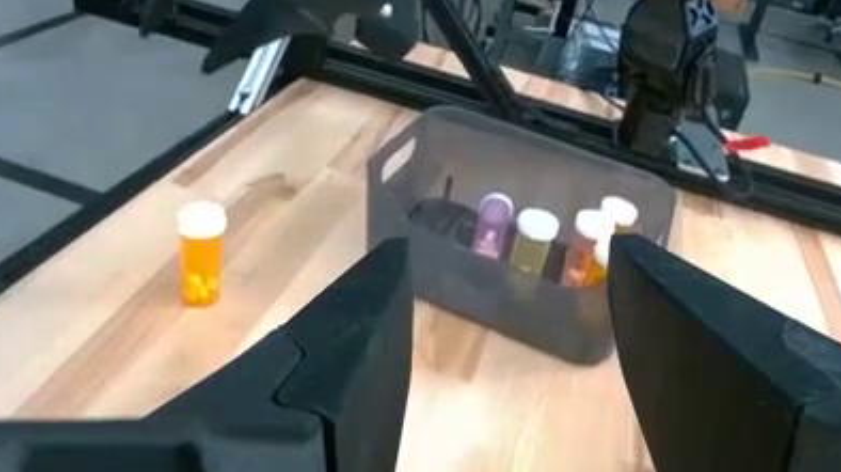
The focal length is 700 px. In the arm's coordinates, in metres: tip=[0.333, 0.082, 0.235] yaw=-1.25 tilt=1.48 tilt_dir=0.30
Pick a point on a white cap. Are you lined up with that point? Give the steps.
White cap: at (536, 221)
Spot straight below the gripper: below the picture
Error right in the picture ≈ 0.073 m
Error up in the picture ≈ 0.301 m
Picture right, in the arm's axes = (cos(yaw), sin(yaw)) = (cos(-1.25), sin(-1.25)) = (0.315, -0.949)
Picture up, in the arm's axes = (-sin(yaw), cos(yaw)) = (0.949, 0.315)
Move = error right * picture right + error up * picture up = 0.073 * (0.315, -0.949) + 0.301 * (0.949, 0.315) = (0.309, 0.026) m
Goal = tip + move = (0.333, 0.082) + (0.309, 0.026) = (0.642, 0.108) m
Length of the move = sqrt(0.309^2 + 0.026^2) = 0.310 m
Lined up (within 0.02 m)? 0.310 >= 0.02, so no
